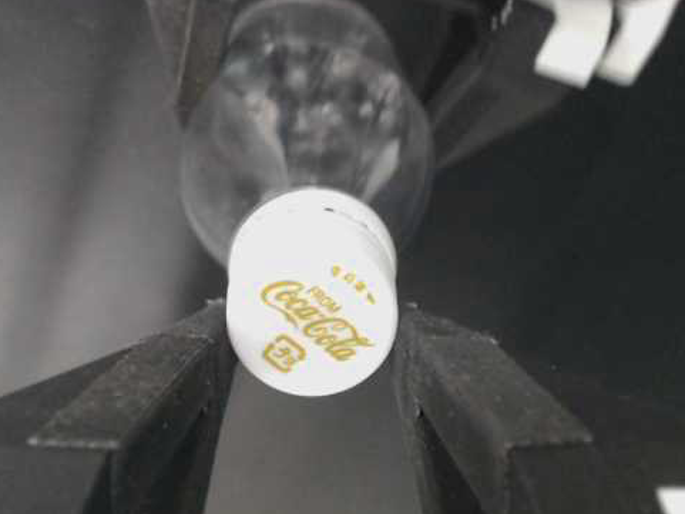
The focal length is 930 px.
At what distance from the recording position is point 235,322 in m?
0.176

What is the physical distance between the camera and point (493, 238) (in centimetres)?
38.3

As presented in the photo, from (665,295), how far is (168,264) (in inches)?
8.23

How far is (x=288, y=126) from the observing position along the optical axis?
0.224 meters

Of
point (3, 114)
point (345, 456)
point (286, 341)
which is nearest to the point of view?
point (286, 341)

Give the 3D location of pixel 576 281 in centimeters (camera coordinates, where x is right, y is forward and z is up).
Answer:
(9.8, 39.2, -1.0)

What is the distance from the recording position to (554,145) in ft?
1.211

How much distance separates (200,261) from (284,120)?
6.53 inches

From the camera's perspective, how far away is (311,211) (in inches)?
7.15

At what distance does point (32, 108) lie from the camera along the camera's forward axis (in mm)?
354

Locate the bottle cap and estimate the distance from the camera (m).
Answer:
(314, 313), 0.175 m

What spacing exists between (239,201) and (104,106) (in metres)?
0.153

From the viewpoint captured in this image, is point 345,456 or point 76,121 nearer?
point 76,121

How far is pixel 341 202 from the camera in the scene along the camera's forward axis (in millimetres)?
186

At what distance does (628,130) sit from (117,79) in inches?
7.80

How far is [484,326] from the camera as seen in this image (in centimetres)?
39.9

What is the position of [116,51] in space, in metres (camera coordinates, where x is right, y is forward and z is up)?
(-0.085, 0.347, 0.077)

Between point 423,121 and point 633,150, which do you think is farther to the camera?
point 633,150
